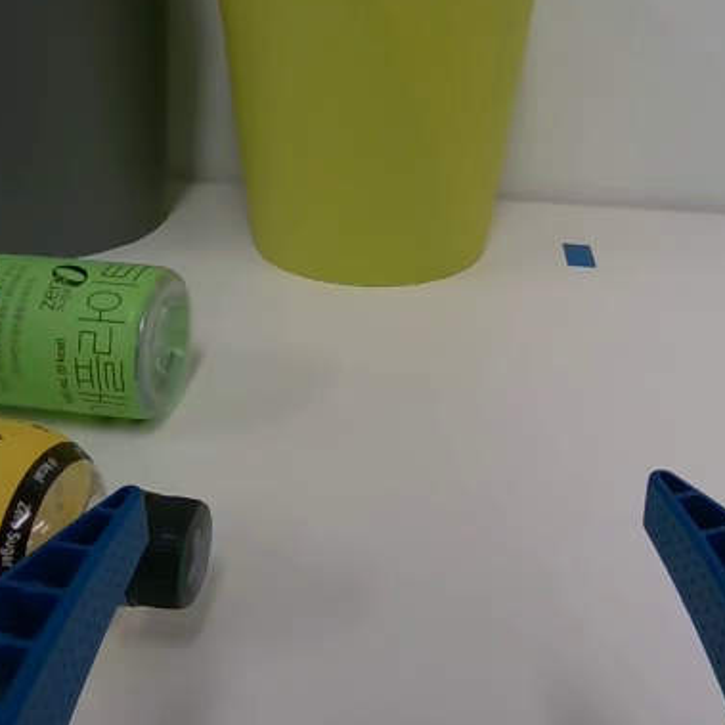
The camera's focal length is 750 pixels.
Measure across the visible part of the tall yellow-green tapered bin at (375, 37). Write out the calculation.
True span: about 16.3 cm
Edge pixels: (228, 58), (518, 66)
Span in the image = sqrt((518 - 228)^2 + (66 - 58)^2) = 290 px
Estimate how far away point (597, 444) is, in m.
0.317
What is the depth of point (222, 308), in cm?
41.1
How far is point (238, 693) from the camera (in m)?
0.208
